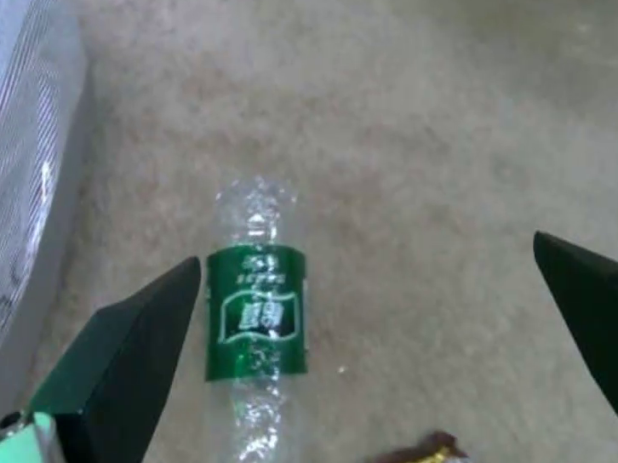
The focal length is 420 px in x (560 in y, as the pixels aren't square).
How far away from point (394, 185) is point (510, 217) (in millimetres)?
98

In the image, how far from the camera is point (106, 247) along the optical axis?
283mm

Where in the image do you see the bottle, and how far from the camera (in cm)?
(256, 325), 22.1 cm

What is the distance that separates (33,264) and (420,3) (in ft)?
1.146

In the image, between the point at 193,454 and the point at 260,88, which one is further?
the point at 260,88

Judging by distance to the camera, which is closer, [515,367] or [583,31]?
[515,367]

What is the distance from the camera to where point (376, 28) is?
374 millimetres

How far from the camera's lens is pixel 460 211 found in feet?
1.072

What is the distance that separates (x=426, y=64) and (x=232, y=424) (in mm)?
279

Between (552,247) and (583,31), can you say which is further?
(583,31)

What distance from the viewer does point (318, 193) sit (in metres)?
0.315

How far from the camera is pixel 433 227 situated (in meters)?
0.319

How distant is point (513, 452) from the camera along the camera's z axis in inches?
10.82

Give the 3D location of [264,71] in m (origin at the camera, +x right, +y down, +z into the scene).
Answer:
(-0.036, -0.099, 0.343)

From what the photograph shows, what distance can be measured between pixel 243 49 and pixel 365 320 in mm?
193

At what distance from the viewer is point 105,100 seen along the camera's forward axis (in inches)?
12.41

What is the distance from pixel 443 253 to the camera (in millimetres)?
313

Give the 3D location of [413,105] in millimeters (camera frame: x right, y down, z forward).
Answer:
(90, -81, 352)
